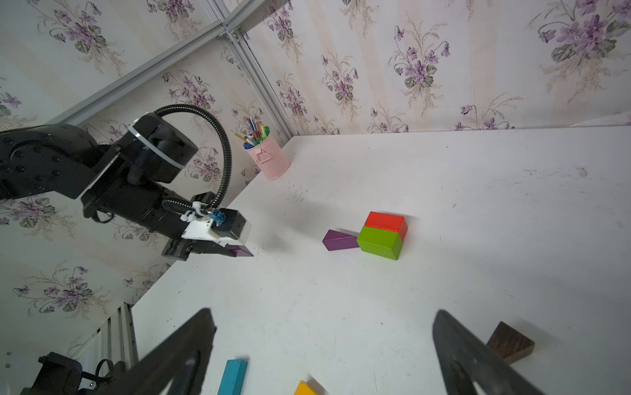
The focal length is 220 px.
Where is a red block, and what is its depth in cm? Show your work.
Pixel: (391, 223)
Edges: (369, 215), (407, 230)
Apparent size = √((407 - 369)² + (230 - 215)²) = 41 px
Real size ≈ 6.3 cm
Depth = focal length × real size / apparent size = 220 × 6.3 / 41 = 33.8 cm
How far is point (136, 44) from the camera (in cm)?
57.6
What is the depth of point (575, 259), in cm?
24.3
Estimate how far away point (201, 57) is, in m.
0.680
